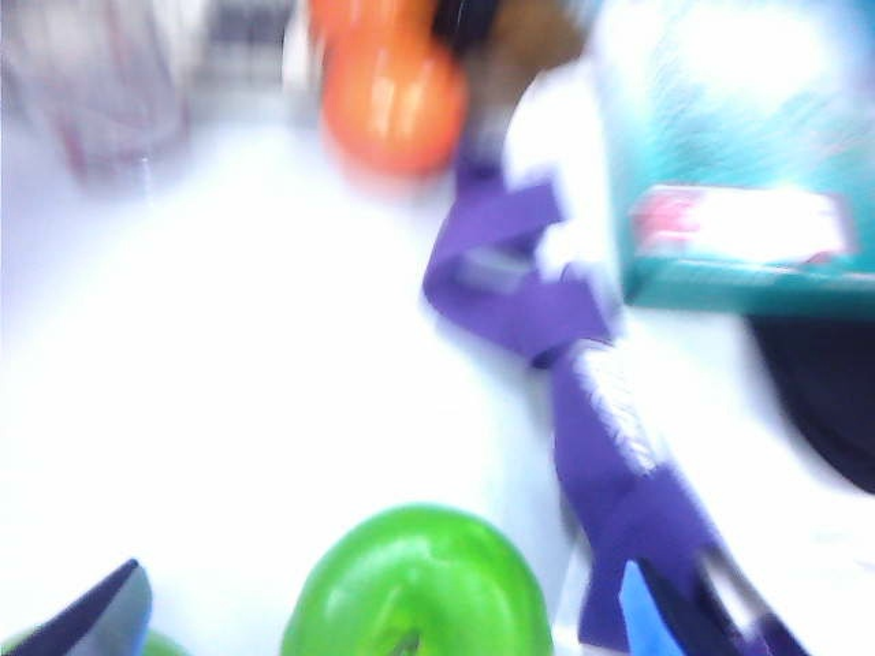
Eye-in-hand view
Prompt: How far is the purple strap @ (547, 301) from my fingertips, in centimeters?
Response: 16.6 cm in a straight line.

Prompt: Estimate the straight-line distance from the gripper tips to the green apple @ (417, 588). Use centimeters.
Response: Roughly 8.9 cm.

